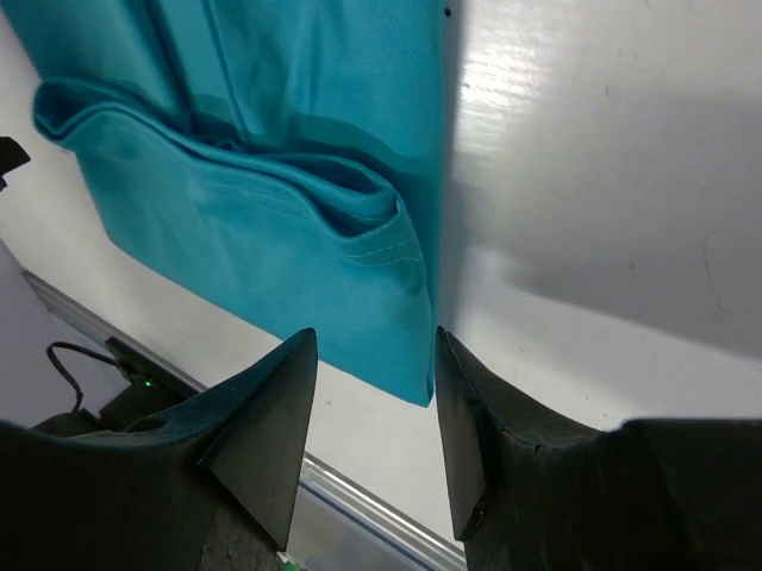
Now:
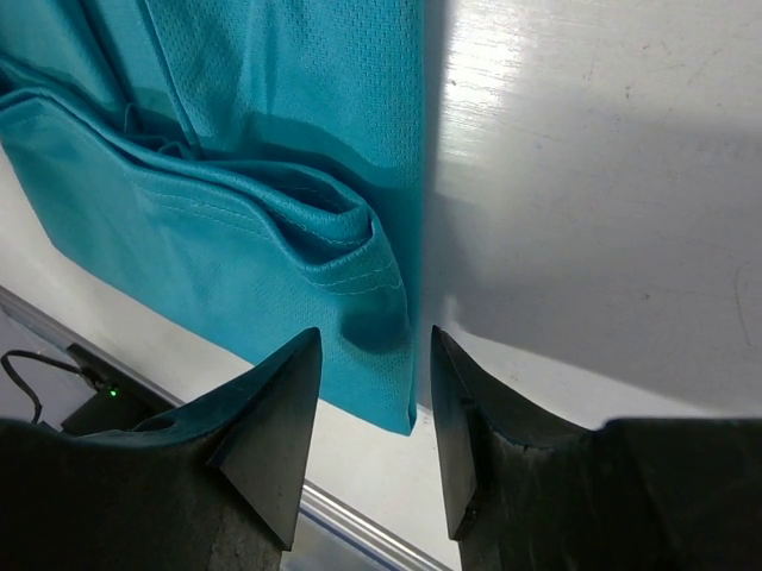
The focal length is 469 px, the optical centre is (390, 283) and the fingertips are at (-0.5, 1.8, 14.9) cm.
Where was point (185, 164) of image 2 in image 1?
[239, 157]
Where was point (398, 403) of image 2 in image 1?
[417, 374]
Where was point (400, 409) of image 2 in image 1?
[419, 381]
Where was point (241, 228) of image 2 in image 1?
[282, 213]
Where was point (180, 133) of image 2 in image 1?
[233, 132]
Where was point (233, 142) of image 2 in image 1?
[279, 138]
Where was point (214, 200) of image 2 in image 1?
[262, 187]
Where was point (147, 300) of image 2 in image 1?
[191, 285]
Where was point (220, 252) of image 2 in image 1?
[262, 236]
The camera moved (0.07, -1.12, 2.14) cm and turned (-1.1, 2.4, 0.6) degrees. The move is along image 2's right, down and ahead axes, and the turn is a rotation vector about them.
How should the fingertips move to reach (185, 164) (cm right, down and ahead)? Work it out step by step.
Same point in image 1: (239, 157)
Lens distortion: small
With the camera's turn undone = (239, 157) rotated by (1.1, -2.4, -0.6) degrees = (215, 147)
Shift in x = 215 - 185 = 30 px
Pixels from centre = 215 - 390 = -175 px
Depth = (focal length * move right - pixels from centre * move ahead) / shift = (469 * 0.07 - (-175) * 2.14) / 30 = (32.83 - (-374.5)) / 30 = 407.33 / 30 = 13.6 cm
Right of the camera = (x - centre x) * depth / focal length = (185 - 390) * 13.6 / 469 = -5.9 cm
Down from the camera = (y - centre y) * depth / focal length = (164 - 283) * 13.6 / 469 = -3.5 cm
From the fingertips = (right, down, depth) - fingertips = (-5.9, -3.5, 13.6) - (-0.5, 1.8, 14.9) = (-5.4, -5.3, -1.3) cm
Between the fingers? no
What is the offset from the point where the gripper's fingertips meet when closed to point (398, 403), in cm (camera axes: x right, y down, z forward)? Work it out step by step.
Same point in image 1: (417, 374)
Lens distortion: small
With the camera's turn undone = (417, 374) rotated by (1.1, -2.4, -0.6) degrees = (398, 364)
Shift in y = 364 - 403 = -39 px
Pixels from centre = 364 - 283 = 81 px
Depth = (focal length * move down - pixels from centre * move ahead) / shift = (469 * (-1.12) - 81 * 2.14) / (-39) = (-525.28 - 173.34) / (-39) = -698.62 / (-39) = 17.9 cm
Right of the camera = (x - centre x) * depth / focal length = (398 - 390) * 17.9 / 469 = 0.3 cm
Down from the camera = (y - centre y) * depth / focal length = (403 - 283) * 17.9 / 469 = 4.6 cm
From the fingertips = (right, down, depth) - fingertips = (0.3, 4.6, 17.9) - (-0.5, 1.8, 14.9) = (0.8, 2.8, 3.0) cm
Between the fingers? no
